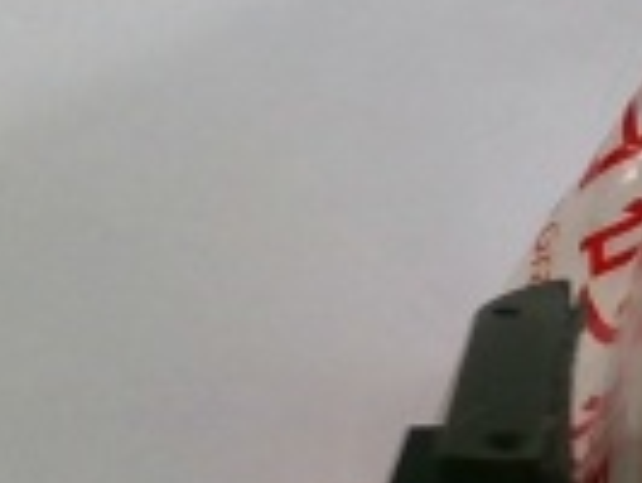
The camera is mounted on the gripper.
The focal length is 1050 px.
Query: What's the spatial distance between pixel (166, 185) and pixel (427, 36)? Give it in inches.
Result: 3.3 in
Query: What's the spatial distance between pixel (229, 166) and pixel (98, 388)? Give it in inches.
Result: 2.4 in
Query: What's the spatial distance between pixel (345, 210) and pixel (123, 321)? Give it in inches.
Result: 2.2 in
Query: Tell me the distance from the viewpoint to pixel (123, 321). Give it in inches.
Result: 8.9 in
